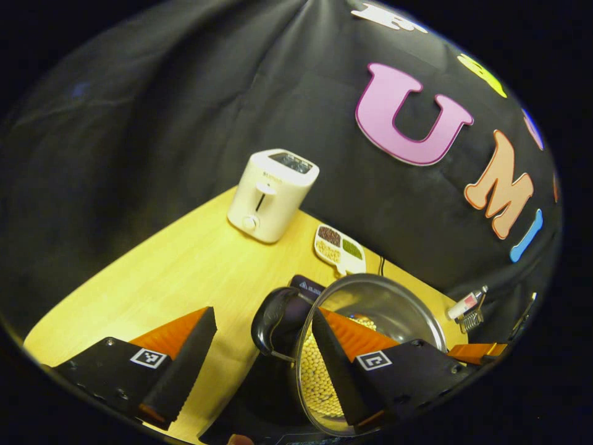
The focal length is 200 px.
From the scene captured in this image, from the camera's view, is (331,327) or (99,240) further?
(99,240)

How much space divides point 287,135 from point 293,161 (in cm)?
12.3

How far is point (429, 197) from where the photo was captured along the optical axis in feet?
1.520

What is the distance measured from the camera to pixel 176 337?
0.080m

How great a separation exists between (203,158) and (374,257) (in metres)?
0.599

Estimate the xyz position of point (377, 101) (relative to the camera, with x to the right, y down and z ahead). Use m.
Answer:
(0.223, -0.350, 0.383)

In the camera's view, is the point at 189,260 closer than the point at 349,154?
Yes

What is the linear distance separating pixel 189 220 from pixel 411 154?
1.822 ft

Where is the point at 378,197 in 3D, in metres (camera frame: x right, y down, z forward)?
(0.231, -0.079, 0.511)

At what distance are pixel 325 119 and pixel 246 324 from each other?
1.725 feet

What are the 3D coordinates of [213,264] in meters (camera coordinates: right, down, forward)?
(-0.127, 0.074, 0.278)

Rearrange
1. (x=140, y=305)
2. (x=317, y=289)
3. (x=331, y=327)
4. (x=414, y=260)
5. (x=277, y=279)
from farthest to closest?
1. (x=414, y=260)
2. (x=277, y=279)
3. (x=317, y=289)
4. (x=140, y=305)
5. (x=331, y=327)

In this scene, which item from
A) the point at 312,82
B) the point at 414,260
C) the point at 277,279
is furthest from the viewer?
the point at 414,260

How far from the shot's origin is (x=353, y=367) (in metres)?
0.067

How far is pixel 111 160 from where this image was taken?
268 millimetres

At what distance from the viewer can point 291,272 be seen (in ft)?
1.153

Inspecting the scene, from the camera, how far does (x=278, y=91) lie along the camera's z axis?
0.418m

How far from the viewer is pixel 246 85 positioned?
404 mm

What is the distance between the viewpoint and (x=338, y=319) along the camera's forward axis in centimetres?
12.4

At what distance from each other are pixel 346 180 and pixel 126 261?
526mm

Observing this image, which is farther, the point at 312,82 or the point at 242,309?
the point at 312,82

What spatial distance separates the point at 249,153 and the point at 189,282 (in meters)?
0.434

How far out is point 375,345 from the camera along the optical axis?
0.085m
